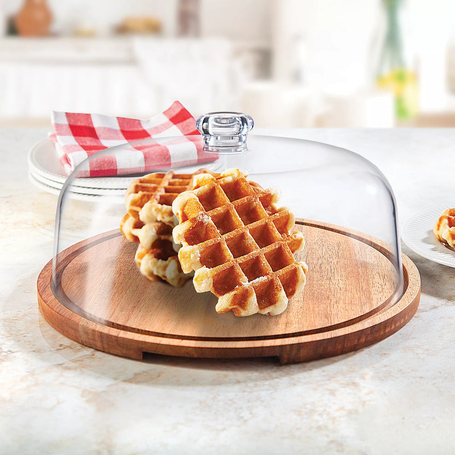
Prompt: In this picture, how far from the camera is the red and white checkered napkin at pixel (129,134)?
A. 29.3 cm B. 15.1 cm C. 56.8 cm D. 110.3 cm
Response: D

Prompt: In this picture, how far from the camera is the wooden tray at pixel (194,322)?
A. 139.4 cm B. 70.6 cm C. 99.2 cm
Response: B

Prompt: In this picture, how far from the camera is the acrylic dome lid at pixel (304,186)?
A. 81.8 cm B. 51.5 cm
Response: A

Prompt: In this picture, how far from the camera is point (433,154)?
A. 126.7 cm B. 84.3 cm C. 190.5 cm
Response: A

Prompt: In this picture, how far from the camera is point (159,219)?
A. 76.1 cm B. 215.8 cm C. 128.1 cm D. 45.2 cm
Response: A

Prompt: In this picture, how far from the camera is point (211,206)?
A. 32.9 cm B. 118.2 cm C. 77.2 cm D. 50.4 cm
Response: C

